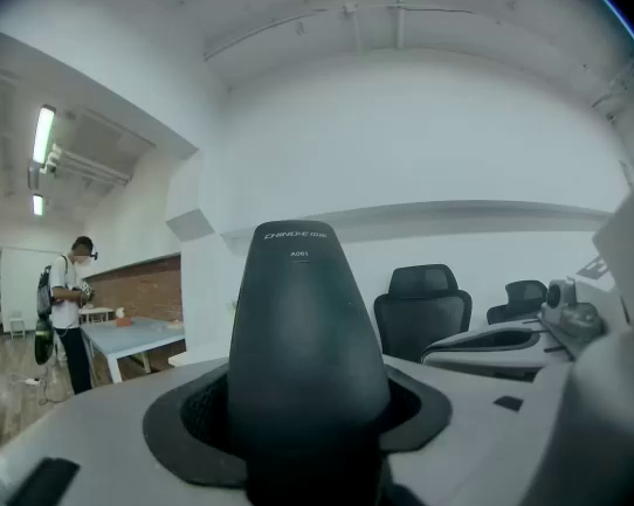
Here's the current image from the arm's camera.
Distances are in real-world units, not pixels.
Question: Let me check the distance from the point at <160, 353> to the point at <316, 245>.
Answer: 237.9 cm.

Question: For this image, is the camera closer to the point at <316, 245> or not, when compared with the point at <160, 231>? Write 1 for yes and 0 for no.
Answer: 1

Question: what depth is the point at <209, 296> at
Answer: 104.4 cm.

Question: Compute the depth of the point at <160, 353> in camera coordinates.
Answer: 133.2 cm.

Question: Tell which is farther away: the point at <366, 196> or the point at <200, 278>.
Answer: The point at <200, 278>.

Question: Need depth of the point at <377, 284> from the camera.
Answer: 101.5 cm.

